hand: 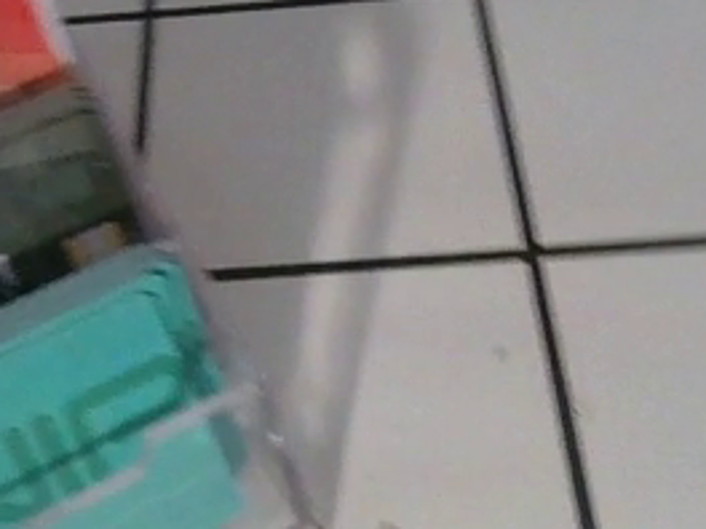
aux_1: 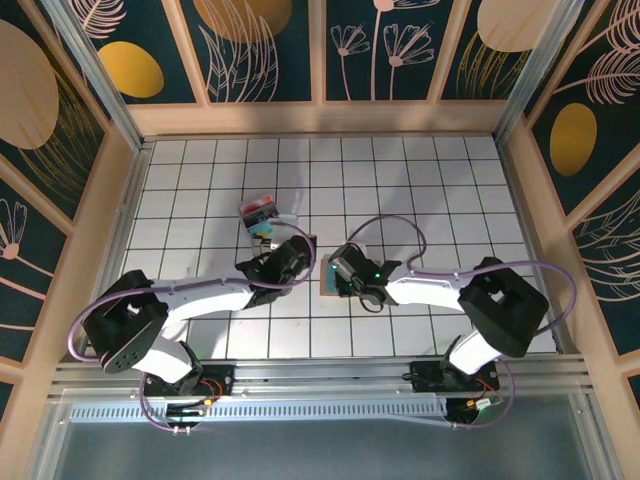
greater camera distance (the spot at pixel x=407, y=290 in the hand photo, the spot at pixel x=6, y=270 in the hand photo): the spot at pixel x=407, y=290 in the hand photo
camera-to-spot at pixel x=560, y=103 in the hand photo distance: 12 inches
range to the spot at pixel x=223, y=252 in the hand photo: 10 inches
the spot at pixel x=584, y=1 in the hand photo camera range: 12 inches
